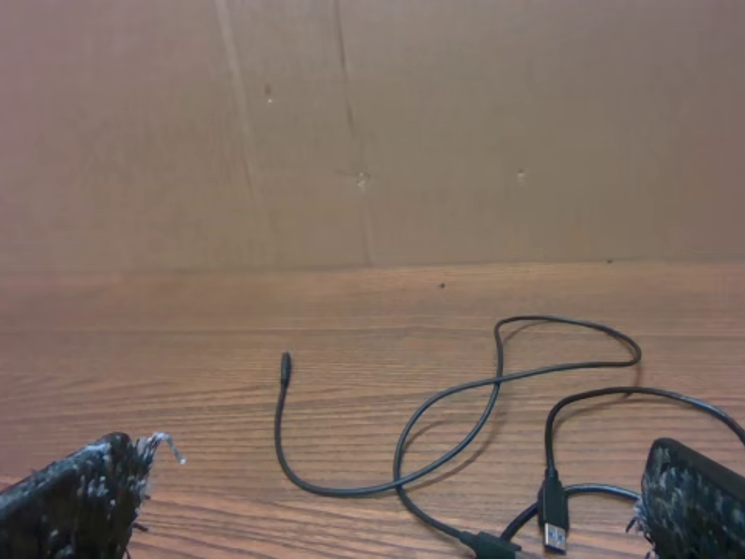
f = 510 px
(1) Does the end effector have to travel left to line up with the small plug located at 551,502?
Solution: No
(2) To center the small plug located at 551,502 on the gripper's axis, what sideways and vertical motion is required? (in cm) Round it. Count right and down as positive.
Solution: (9, 17)
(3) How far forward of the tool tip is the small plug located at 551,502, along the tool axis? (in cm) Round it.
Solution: 14
